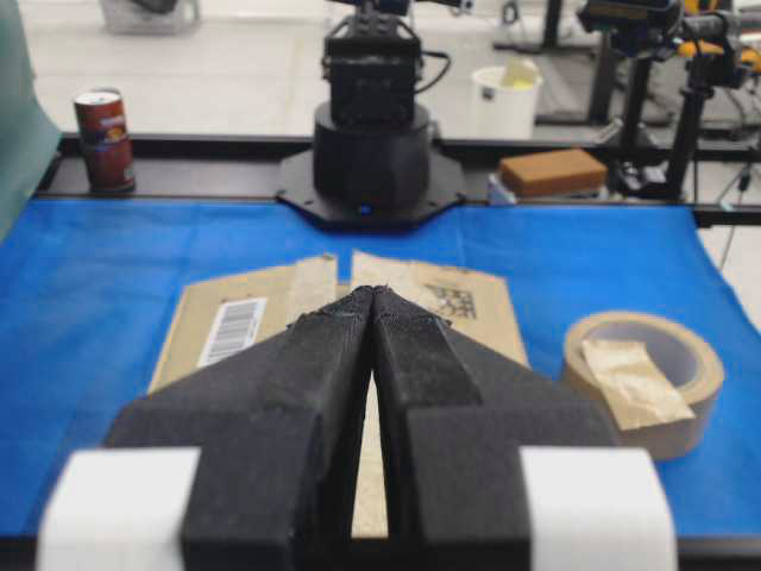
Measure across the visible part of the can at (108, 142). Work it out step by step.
Physical size ≈ 5.1 cm
Edges: (81, 147), (129, 139)
Size in pixels = √((129 - 81)² + (147 - 139)²) = 49 px
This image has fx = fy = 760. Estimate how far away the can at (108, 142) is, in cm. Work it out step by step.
Distance = focal length × physical size / size in pixels = 760 × 5.1 / 49 = 79.1 cm
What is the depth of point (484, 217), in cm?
75.8
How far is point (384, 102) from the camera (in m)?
0.735
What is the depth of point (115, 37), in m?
3.777
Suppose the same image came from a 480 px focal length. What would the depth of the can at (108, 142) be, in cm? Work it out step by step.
Distance = focal length × physical size / size in pixels = 480 × 5.1 / 49 = 50.0 cm
